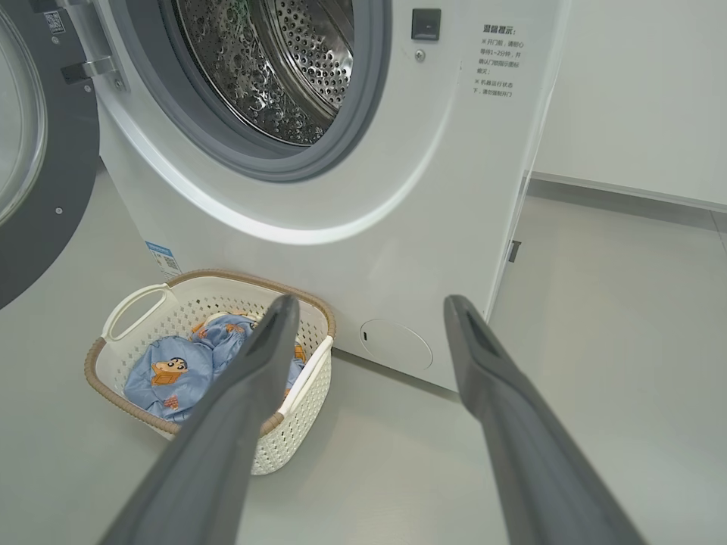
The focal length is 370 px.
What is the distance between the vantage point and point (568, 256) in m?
0.845

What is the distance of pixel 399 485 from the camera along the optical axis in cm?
47.3

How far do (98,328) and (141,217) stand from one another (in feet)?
0.860

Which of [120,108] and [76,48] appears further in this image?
[120,108]

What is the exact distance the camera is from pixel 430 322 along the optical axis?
1.558 ft

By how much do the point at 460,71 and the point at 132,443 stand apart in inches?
24.28

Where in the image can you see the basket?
(130, 317)

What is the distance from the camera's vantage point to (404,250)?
42.4cm

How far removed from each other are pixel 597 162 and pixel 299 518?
97.3 cm

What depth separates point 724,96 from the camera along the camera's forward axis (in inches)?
29.45

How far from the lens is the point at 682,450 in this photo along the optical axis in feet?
1.637

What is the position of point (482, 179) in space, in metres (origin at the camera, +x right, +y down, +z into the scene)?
(0.104, -0.082, 0.343)

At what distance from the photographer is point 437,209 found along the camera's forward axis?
37.8cm

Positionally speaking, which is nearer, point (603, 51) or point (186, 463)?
point (186, 463)

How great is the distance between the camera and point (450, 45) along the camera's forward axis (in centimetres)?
30.5

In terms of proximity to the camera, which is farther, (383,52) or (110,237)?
(110,237)

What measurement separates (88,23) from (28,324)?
0.595 meters

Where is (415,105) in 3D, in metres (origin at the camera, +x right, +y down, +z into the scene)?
(0.045, -0.149, 0.348)
